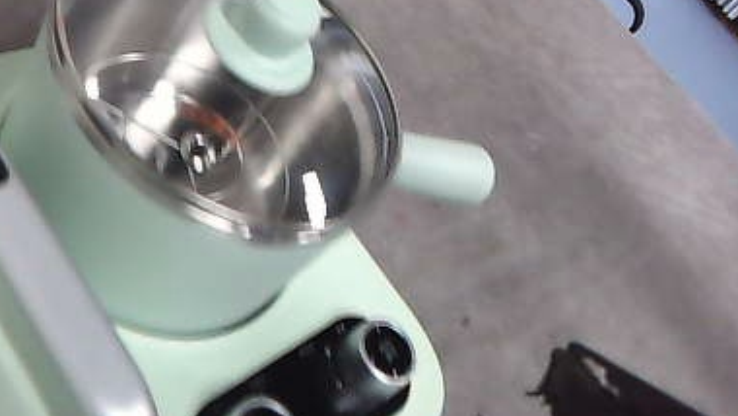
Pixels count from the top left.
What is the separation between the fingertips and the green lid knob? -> 0.227 m.
